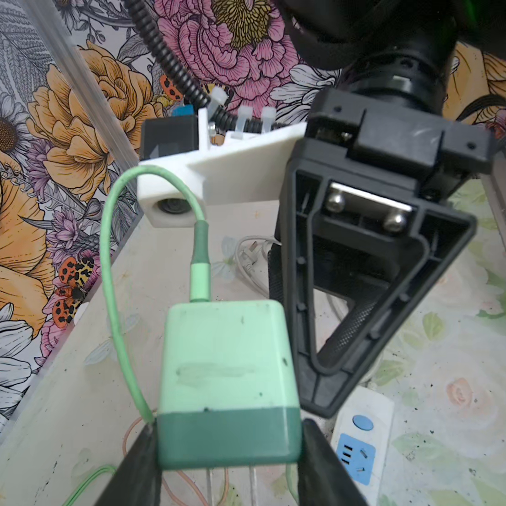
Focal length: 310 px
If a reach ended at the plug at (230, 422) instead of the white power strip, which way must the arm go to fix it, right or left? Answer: Right
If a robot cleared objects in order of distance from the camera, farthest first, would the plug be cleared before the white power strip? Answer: No
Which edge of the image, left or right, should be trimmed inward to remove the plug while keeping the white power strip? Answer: Left
